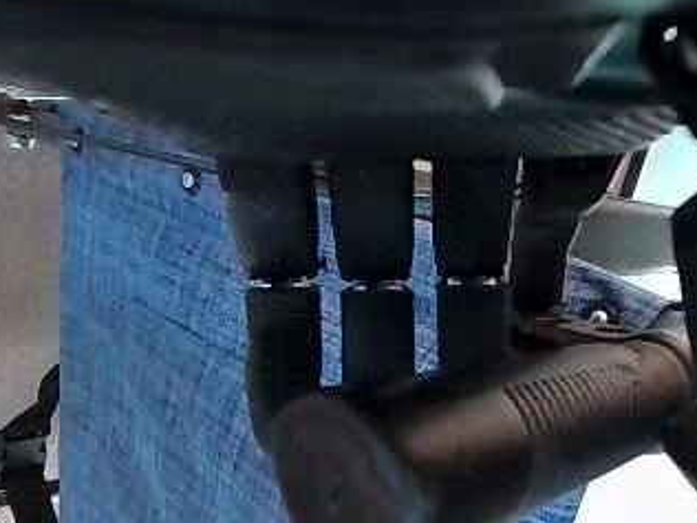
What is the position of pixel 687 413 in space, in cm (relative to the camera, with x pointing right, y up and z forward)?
(5.3, -2.3, 9.6)

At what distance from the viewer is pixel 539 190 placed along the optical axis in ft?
0.418

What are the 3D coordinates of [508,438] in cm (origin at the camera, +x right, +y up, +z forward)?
(2.2, -2.3, 8.6)

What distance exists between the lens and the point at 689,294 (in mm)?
67

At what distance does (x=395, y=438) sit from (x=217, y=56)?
0.046m

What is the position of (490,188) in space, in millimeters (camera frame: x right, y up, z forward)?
(25, 13, 119)

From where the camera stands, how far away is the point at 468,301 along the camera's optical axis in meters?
0.129

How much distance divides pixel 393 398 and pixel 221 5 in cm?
5.1

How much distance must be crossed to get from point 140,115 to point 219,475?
282 millimetres

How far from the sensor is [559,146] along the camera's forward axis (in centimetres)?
7.8

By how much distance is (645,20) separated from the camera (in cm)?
5.4

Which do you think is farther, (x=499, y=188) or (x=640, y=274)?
(x=640, y=274)

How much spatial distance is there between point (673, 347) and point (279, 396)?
7.3 cm

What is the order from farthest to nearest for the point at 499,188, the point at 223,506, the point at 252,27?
1. the point at 223,506
2. the point at 499,188
3. the point at 252,27

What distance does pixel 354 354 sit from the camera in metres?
0.129

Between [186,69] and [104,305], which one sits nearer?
[186,69]

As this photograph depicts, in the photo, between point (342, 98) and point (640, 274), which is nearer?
point (342, 98)

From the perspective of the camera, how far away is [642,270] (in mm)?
213

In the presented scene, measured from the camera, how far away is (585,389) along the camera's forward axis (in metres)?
0.096

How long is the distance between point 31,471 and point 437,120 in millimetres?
770

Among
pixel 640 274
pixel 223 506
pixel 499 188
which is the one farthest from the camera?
pixel 223 506

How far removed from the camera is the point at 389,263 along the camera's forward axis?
0.124m

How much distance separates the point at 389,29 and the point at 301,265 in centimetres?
7.1
